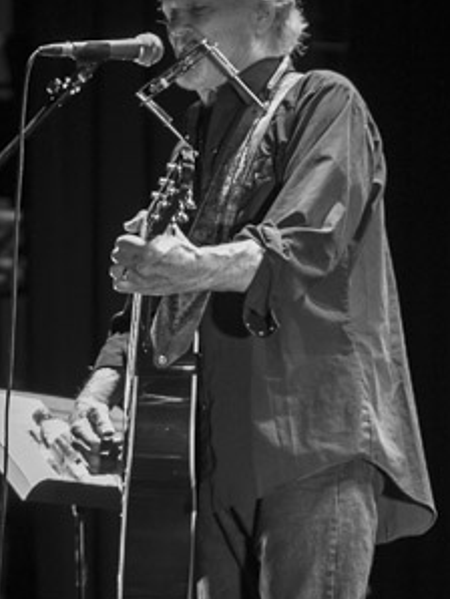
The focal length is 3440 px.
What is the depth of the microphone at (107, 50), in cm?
519.1
